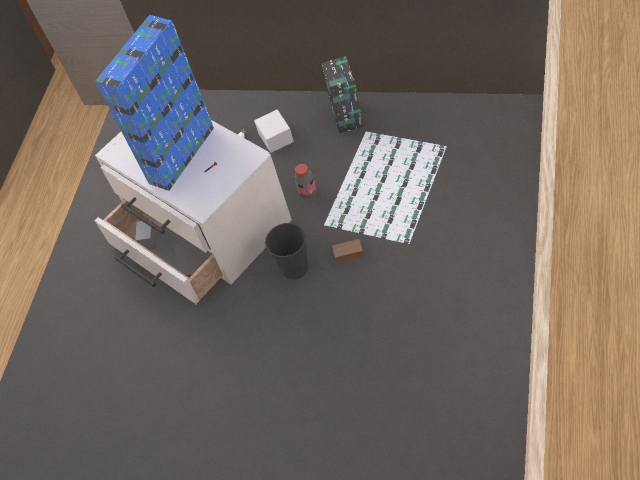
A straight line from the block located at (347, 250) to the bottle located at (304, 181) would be 0.2 metres long.
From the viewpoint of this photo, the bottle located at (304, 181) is 2.1 metres away.
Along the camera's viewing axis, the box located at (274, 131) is 2.2 metres out.
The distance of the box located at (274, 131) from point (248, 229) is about 0.3 metres.
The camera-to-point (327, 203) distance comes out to 2.1 metres.
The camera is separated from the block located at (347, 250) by 2.0 metres.
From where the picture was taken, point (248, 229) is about 2.0 metres away.
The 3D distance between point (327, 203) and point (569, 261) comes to 1.0 metres.
